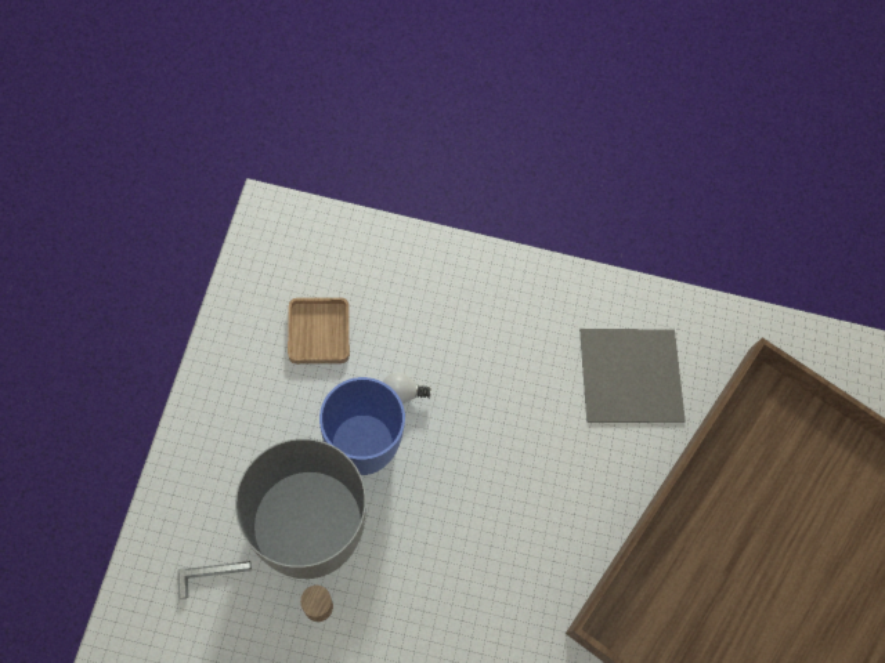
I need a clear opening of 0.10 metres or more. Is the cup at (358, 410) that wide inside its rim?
no
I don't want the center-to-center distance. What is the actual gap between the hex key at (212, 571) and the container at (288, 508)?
0.01 metres
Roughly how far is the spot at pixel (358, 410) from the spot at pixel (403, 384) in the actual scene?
0.05 metres
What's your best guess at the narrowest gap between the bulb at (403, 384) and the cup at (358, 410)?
0.01 metres
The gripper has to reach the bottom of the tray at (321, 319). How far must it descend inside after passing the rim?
0.01 metres
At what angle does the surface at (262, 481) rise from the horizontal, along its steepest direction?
87 degrees
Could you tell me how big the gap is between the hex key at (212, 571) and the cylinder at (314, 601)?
0.06 metres
